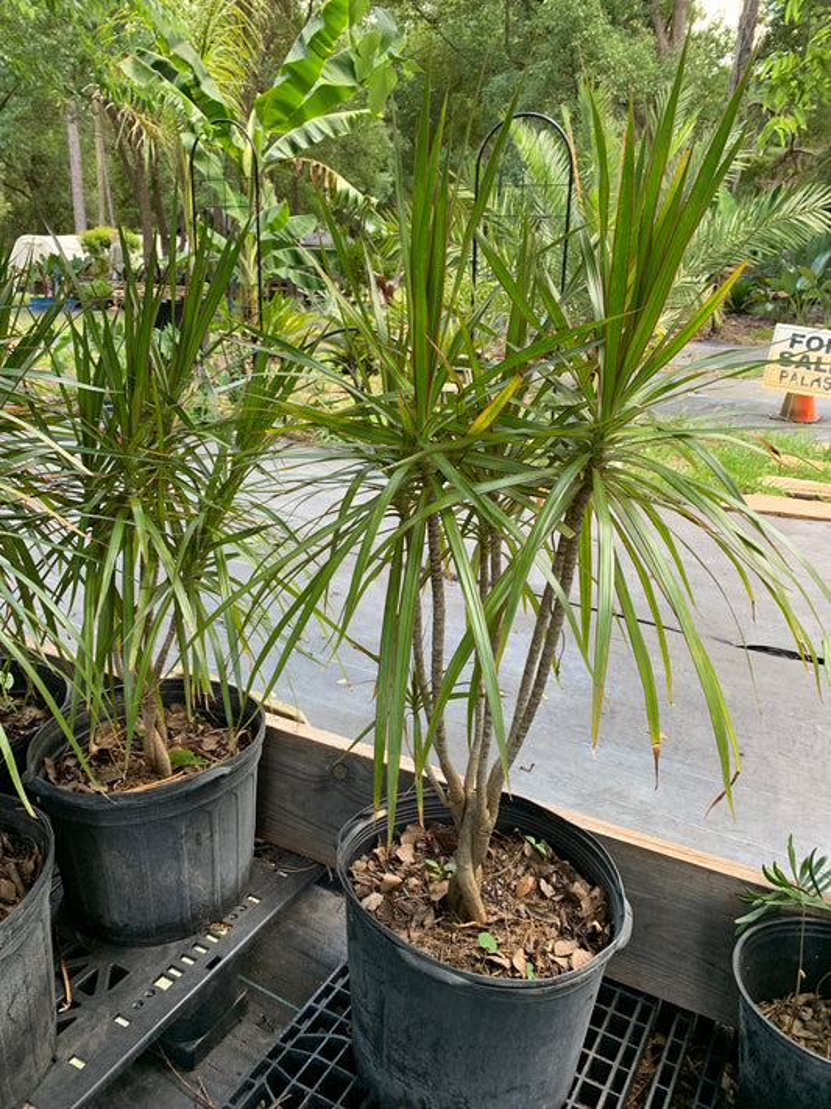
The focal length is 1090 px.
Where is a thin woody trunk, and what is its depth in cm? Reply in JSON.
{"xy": [523, 721], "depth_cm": 109.4}
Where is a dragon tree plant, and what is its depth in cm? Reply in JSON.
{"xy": [527, 468], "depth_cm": 98.5}
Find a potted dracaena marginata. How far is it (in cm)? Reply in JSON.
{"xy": [159, 615], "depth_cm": 118.8}
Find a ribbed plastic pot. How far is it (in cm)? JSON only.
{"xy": [155, 839], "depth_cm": 124.8}
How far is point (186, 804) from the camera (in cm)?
124.3
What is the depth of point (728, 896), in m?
1.16
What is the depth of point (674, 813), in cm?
165.3
